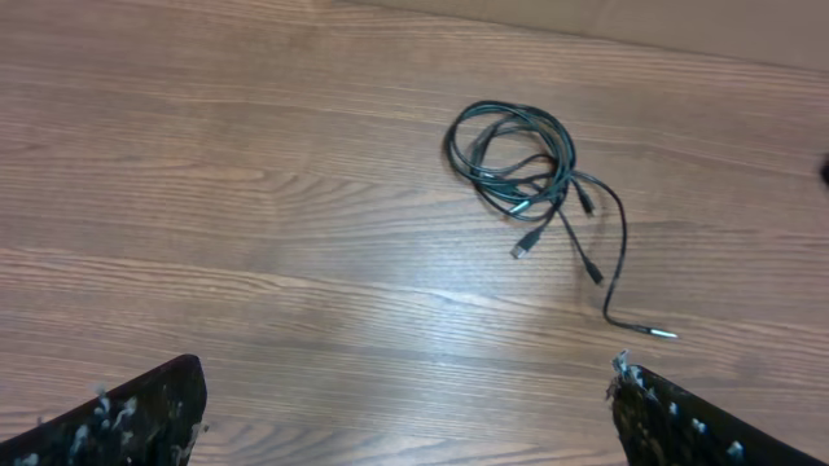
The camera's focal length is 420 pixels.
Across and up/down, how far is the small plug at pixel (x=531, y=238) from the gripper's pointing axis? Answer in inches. Right by 5.6 inches, down by 6.4 inches.
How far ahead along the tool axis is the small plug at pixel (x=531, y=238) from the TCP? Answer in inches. 15.4 inches.
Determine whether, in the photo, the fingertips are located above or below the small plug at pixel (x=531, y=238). Below.
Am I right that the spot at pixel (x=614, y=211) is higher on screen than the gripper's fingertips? Yes.
